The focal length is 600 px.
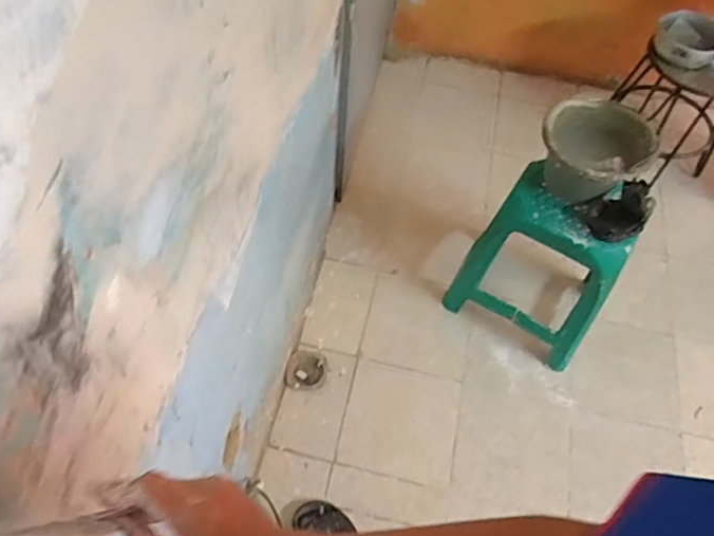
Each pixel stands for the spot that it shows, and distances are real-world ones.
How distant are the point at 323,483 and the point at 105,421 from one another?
99.7 centimetres

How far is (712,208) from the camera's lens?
7.005 ft

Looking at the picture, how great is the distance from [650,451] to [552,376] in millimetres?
304

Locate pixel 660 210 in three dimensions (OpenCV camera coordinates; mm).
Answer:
(1081, -203, 2126)

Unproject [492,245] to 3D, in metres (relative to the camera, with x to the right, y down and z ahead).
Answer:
(0.351, -0.057, 1.543)

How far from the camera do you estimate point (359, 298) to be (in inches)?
70.30

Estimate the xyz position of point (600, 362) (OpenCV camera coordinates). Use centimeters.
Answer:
(69.6, 26.9, 170.7)

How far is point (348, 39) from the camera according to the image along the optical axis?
1.435 metres

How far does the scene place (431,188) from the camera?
2.055m

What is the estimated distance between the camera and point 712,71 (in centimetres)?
183.5

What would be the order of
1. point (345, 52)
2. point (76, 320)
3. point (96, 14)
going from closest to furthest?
point (96, 14) → point (76, 320) → point (345, 52)

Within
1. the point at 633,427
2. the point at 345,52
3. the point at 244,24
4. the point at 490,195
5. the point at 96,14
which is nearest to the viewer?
the point at 96,14

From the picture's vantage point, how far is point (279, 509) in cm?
141.1

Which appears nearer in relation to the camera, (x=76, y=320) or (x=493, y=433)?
(x=76, y=320)

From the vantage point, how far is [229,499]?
15.78 inches

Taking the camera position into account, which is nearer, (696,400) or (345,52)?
(345,52)

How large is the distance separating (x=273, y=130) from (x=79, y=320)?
56.9 centimetres

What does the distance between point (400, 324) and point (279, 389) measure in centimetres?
40.1

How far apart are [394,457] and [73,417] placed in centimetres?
114.9

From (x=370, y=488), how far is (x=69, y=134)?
1.286 m

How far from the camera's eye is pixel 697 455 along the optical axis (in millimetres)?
1585

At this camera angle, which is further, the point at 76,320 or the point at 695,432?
the point at 695,432

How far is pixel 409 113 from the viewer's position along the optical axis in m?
2.191
